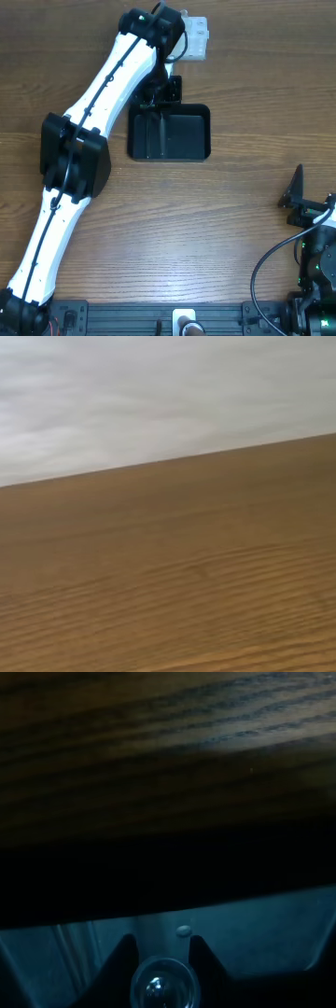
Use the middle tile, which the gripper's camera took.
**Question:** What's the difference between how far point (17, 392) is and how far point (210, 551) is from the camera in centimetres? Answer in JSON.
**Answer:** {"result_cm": 11.8}

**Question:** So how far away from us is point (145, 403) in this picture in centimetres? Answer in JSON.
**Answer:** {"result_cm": 61.7}

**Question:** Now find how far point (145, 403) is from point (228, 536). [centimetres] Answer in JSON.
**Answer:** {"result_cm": 25.1}

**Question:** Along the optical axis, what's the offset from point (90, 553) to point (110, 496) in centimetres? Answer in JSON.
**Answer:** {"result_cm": 11.4}

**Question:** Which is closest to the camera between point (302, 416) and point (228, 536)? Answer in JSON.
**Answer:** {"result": "point (228, 536)"}

